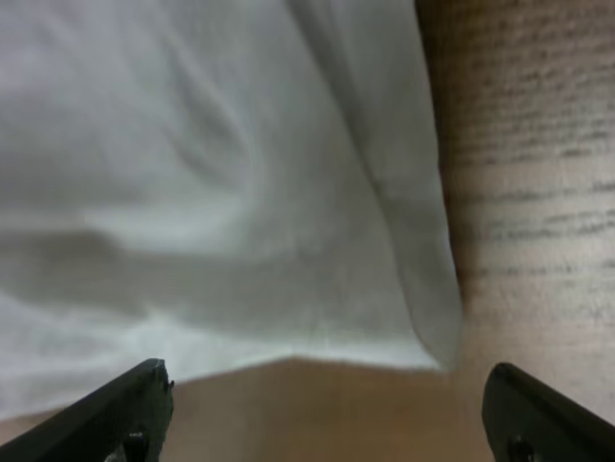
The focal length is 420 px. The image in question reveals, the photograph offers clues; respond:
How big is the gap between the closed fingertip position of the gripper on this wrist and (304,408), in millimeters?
49

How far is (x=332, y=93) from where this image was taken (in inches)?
3.07

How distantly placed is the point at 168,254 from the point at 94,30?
5.3cm

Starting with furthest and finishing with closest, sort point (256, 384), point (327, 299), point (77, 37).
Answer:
point (256, 384) > point (327, 299) > point (77, 37)

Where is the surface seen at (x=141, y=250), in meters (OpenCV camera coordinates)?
(-0.043, 0.005, 0.109)

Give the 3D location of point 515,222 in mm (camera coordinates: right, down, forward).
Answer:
(45, -2, 87)

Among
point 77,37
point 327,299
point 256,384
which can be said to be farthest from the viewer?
point 256,384

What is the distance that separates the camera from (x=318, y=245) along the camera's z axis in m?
0.099

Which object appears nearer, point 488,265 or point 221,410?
point 488,265

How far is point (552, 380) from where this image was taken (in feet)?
0.366

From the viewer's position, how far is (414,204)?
0.089m

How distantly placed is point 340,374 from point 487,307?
0.048 meters

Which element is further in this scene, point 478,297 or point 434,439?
point 434,439

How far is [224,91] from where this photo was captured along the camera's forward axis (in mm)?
81

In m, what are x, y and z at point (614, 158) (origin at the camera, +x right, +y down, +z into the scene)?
(0.058, -0.014, 0.076)

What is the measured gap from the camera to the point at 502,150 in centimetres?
7.9

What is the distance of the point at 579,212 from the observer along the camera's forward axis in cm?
8.3

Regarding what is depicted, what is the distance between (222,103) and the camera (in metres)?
0.083

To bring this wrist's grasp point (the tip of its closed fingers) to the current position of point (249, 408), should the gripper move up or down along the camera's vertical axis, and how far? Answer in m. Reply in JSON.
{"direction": "down", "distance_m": 0.026}

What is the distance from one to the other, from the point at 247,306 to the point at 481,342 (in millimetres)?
63

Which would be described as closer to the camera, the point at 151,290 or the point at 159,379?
the point at 159,379

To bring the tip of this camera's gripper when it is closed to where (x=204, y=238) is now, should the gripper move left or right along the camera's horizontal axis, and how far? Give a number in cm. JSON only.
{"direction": "left", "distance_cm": 2.9}

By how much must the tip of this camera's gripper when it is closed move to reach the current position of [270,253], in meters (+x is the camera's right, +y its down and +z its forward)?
(-0.013, -0.029, 0.008)

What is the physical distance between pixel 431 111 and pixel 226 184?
4.6 cm

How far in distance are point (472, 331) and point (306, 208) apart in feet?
0.178

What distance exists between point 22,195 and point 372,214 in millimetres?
85

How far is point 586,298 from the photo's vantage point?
9.4 cm
